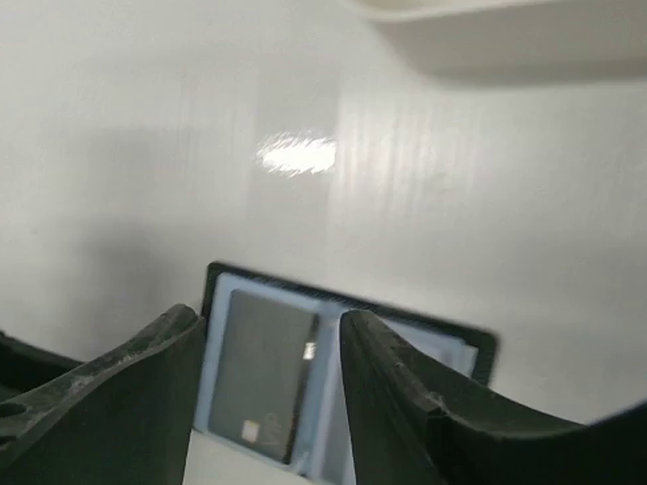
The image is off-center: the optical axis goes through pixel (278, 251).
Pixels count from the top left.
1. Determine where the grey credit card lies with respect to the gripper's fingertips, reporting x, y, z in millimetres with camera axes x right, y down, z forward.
(-3, 25, 134)
